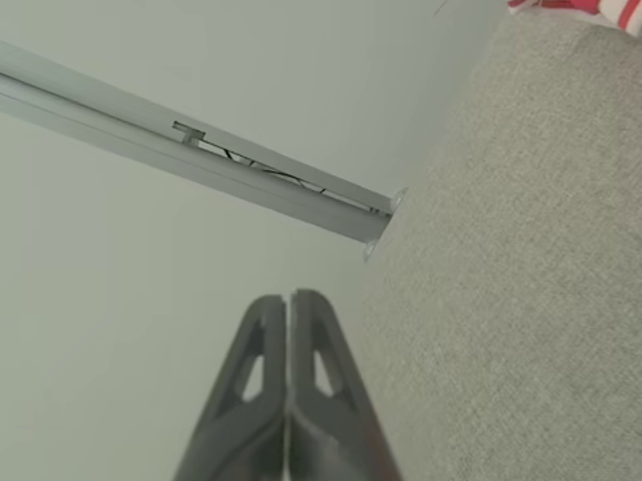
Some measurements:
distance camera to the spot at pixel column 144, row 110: 68.4 centimetres
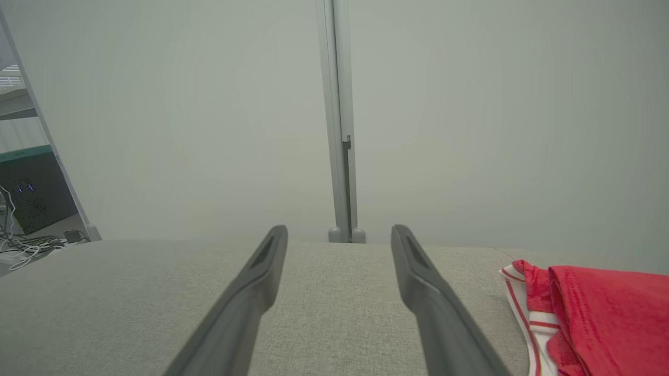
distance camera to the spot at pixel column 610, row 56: 47.9 centimetres
